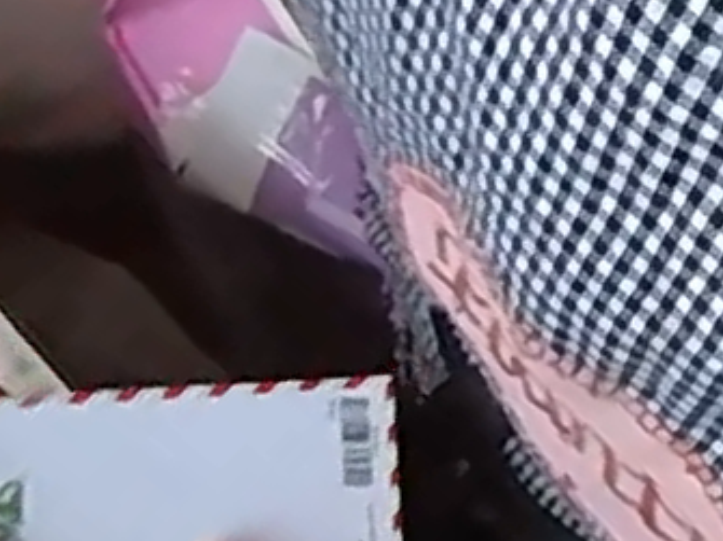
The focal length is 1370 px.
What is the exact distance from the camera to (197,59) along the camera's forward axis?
0.79m

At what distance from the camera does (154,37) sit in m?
0.80

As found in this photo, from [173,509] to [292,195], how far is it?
15.92 inches

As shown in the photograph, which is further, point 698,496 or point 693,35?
point 698,496

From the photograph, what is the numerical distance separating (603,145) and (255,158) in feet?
1.92

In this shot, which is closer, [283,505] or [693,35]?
[693,35]

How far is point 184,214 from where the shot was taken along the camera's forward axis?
0.96 metres

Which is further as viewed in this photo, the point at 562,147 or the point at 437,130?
the point at 437,130

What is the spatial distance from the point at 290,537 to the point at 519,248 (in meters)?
0.17

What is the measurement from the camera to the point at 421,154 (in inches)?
9.60

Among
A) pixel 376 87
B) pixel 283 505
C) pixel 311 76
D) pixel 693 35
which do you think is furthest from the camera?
pixel 311 76

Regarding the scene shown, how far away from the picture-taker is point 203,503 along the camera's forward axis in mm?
357

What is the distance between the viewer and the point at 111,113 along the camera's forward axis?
110.5 cm

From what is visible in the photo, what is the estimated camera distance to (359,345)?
0.89 m

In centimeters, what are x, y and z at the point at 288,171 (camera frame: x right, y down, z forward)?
(-3.8, -5.2, 74.4)

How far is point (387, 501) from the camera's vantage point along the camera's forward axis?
1.172 ft

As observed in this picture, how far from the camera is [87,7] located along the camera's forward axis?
104.1 centimetres

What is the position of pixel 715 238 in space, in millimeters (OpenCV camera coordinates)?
(45, -4, 173)

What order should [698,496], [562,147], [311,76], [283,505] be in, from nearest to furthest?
[562,147] < [698,496] < [283,505] < [311,76]

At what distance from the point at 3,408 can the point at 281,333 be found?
55.0 centimetres

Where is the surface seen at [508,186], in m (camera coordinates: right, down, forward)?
(0.022, -0.012, 0.203)

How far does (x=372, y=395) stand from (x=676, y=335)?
0.18m

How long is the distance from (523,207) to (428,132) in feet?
0.13
